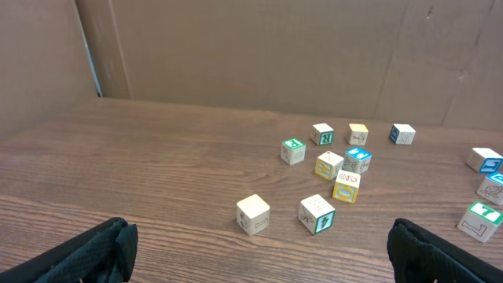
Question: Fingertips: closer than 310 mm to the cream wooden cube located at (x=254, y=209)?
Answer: yes

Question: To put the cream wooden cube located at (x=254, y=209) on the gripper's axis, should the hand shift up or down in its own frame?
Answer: down

